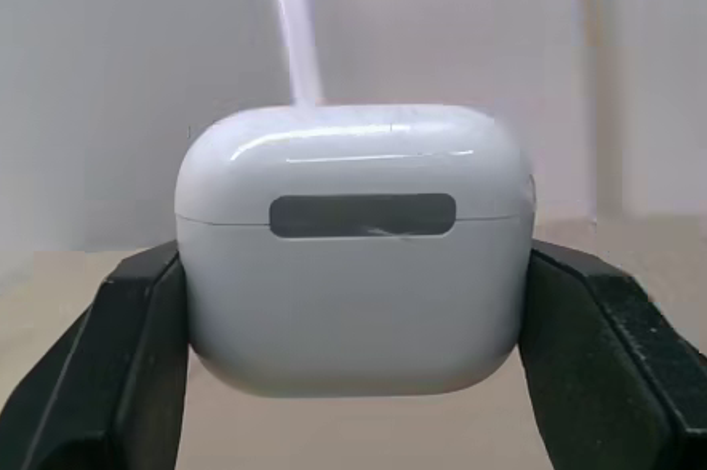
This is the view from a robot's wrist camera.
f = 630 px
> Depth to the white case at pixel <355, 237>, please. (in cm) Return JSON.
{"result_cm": 8.3}
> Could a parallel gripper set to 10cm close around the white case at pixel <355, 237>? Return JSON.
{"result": true}
